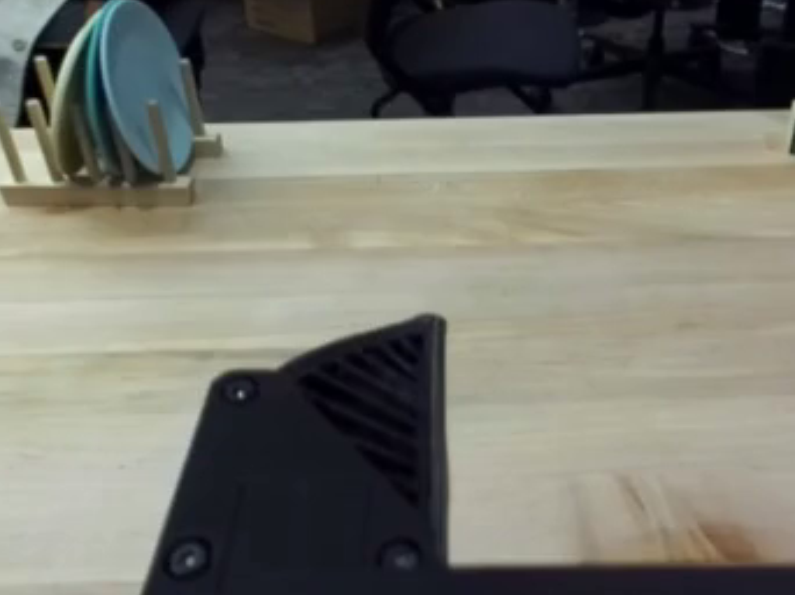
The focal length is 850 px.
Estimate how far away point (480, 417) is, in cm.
40.8
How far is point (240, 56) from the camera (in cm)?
295.6
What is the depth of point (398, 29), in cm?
198.4
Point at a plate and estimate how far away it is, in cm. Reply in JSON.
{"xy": [138, 47], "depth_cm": 54.8}
